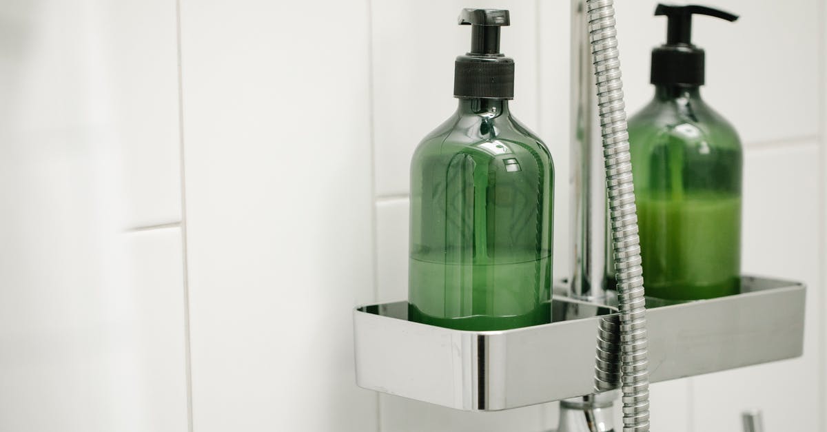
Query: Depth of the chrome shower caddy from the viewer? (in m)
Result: 0.670
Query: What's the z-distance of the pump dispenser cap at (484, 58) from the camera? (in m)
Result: 0.655
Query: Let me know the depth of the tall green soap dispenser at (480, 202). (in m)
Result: 0.646
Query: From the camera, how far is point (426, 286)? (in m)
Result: 0.666
